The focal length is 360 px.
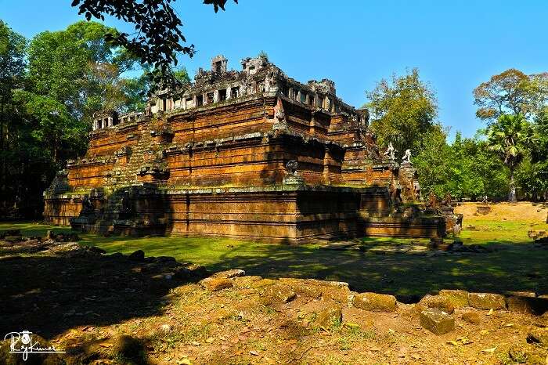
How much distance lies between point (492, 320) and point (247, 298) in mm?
3531

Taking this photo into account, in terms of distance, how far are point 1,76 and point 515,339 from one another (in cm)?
4776

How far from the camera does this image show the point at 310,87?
81.3 feet

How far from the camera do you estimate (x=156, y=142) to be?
921 inches

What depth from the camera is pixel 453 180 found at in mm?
43156

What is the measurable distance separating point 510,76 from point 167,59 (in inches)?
2551

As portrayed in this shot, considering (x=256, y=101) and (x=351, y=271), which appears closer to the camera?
(x=351, y=271)

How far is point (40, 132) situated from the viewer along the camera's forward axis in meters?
35.6

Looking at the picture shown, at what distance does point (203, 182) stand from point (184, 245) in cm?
558

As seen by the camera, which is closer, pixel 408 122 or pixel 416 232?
pixel 416 232

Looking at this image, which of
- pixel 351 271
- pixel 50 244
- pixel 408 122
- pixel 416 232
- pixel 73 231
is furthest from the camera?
pixel 408 122

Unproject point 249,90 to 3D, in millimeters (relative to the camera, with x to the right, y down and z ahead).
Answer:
(-1482, -5528, 21891)

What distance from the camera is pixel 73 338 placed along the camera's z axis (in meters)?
4.61

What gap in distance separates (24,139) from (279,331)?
1620 inches

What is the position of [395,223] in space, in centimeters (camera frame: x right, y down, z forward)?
(654, 221, 1958)

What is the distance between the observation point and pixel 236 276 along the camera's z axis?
734 cm

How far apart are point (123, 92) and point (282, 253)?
42.8m

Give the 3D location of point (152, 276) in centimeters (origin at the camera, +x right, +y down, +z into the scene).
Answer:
(-266, 206, 796)

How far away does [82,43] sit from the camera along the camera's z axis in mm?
45469

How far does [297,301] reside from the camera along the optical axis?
5887 millimetres

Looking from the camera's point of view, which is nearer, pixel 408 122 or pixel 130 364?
pixel 130 364

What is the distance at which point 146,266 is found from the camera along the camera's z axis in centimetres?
875

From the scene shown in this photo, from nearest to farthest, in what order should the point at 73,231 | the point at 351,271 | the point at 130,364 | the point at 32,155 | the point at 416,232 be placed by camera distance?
the point at 130,364 → the point at 351,271 → the point at 416,232 → the point at 73,231 → the point at 32,155
